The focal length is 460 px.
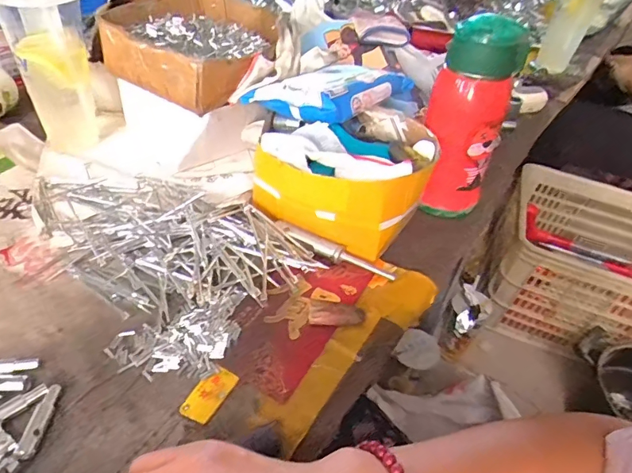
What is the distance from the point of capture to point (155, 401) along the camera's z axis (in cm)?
34.6

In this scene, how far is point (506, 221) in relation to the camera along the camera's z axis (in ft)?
3.82

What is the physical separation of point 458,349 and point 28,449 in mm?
915

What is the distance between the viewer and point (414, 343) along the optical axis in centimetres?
87.7

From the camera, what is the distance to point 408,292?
0.44 metres

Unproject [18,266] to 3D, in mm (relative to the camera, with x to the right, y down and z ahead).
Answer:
(-282, 28, 434)

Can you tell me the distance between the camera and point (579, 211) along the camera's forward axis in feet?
4.04

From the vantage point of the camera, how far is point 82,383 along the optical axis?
0.35 metres

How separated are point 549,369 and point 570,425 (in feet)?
3.08

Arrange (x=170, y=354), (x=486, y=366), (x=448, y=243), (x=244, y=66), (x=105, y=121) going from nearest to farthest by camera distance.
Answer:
1. (x=170, y=354)
2. (x=244, y=66)
3. (x=448, y=243)
4. (x=105, y=121)
5. (x=486, y=366)

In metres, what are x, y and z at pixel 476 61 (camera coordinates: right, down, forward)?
(0.155, -0.169, 0.442)

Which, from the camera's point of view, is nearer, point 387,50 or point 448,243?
point 448,243

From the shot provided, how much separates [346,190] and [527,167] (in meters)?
1.06

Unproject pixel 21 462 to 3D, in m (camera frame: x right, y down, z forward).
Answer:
(-0.193, 0.148, 0.301)

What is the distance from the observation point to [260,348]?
384mm

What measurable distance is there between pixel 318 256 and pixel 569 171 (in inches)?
41.31

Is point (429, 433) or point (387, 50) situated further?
point (429, 433)

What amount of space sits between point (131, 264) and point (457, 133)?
0.35 metres

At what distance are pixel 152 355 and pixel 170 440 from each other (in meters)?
0.07

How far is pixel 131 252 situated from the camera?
457 millimetres

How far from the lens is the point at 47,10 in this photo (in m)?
0.47

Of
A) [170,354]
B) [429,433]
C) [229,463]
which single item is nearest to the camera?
[229,463]
